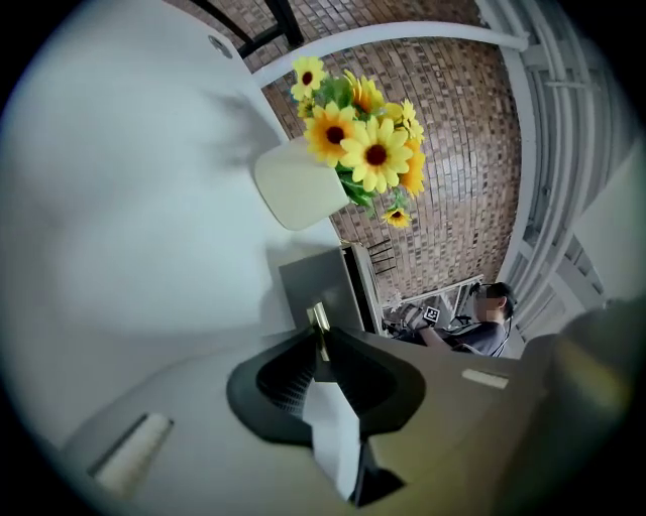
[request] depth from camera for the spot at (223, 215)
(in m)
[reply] 0.097 meters, roughly.
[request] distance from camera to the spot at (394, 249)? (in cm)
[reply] It's roughly 119.1 centimeters from the lens.
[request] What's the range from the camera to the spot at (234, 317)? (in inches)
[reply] 3.3 inches, roughly.
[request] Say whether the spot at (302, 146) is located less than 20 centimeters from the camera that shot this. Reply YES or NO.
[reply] YES
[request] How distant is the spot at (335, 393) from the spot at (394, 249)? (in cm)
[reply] roughly 120.4 centimeters
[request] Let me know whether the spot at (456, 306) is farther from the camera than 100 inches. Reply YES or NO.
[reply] NO
